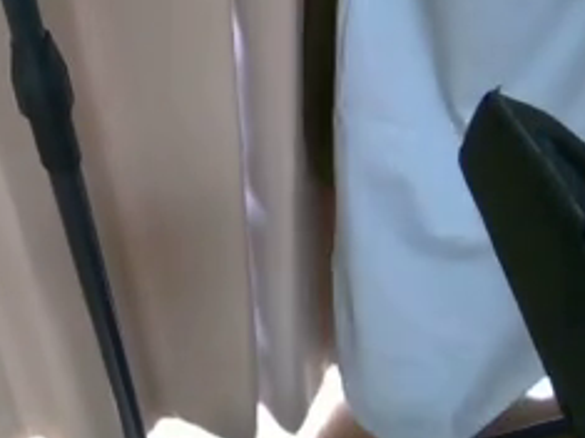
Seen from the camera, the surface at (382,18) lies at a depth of 26.3 inches.
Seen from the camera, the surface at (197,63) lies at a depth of 27.7 inches.
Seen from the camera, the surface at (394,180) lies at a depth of 31.4 inches.
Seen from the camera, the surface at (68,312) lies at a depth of 36.3 inches.
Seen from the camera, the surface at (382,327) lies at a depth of 36.1 inches.
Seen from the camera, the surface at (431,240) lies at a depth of 33.8 inches.
